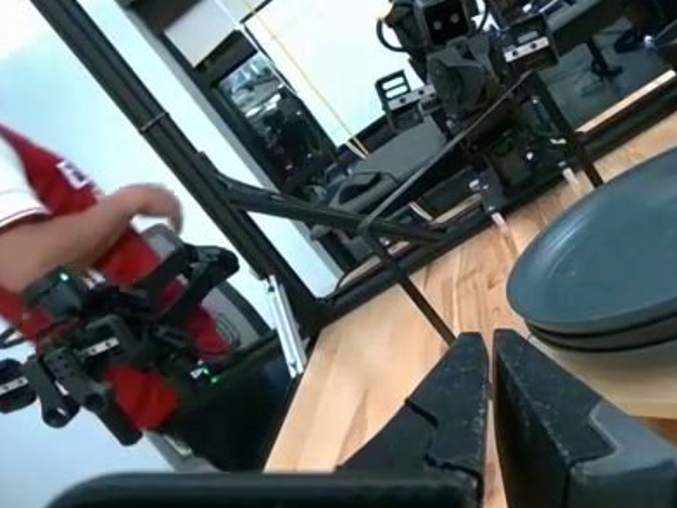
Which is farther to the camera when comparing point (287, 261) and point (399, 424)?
point (287, 261)

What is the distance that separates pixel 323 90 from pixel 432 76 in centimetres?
319.5

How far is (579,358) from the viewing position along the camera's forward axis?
11.57 inches

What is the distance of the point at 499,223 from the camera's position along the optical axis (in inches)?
28.15

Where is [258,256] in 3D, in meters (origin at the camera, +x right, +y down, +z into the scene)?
(-0.108, 0.004, 0.823)

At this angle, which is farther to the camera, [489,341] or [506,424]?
[489,341]

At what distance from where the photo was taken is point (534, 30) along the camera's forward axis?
546 millimetres

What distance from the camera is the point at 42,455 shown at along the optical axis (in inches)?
118.09

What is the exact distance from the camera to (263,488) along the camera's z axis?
36mm

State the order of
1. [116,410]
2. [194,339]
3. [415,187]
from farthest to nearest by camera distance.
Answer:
[415,187] > [194,339] > [116,410]

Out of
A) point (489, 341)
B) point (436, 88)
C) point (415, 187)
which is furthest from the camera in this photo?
point (415, 187)

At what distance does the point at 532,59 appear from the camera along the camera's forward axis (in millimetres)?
544

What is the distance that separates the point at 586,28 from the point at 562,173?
16.71 inches

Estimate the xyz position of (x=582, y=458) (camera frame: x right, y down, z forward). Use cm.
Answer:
(2.6, 2.2, 5.7)

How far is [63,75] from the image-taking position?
2939 mm

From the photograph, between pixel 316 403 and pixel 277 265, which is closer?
pixel 316 403

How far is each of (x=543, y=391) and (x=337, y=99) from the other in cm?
368.2

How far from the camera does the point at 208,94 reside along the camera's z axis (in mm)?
4004

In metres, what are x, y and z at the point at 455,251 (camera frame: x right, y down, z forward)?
(0.161, -0.004, 0.755)

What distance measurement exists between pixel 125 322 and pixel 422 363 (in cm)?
48.7

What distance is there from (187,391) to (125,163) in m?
2.314

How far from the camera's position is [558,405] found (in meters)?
0.069

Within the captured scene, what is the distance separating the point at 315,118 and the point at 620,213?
11.499 ft
